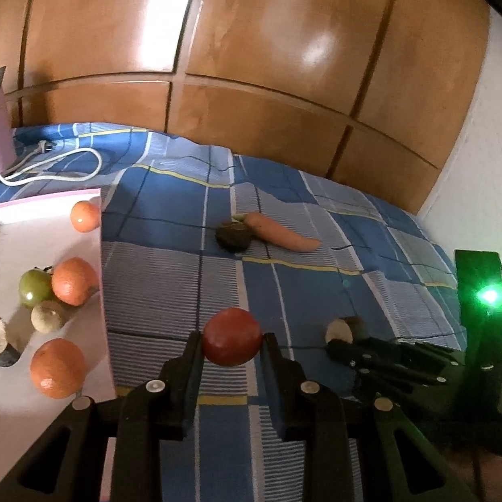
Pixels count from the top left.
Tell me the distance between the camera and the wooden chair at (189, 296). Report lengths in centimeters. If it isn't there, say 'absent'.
absent
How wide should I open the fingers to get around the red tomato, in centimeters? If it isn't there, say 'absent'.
2.9 cm
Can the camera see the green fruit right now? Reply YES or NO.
YES
